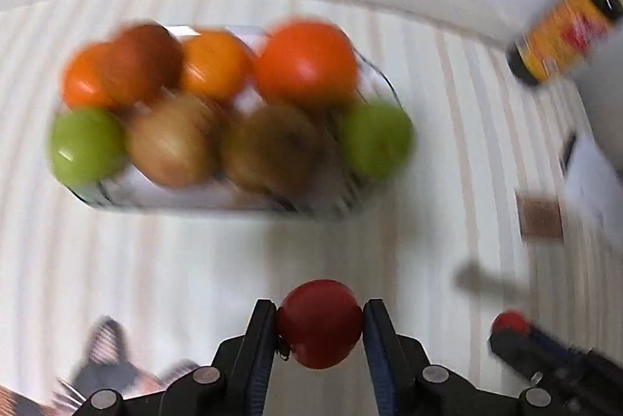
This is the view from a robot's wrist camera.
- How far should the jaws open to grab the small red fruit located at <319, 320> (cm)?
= 2.8
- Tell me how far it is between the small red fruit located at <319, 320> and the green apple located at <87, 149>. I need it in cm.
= 17.1
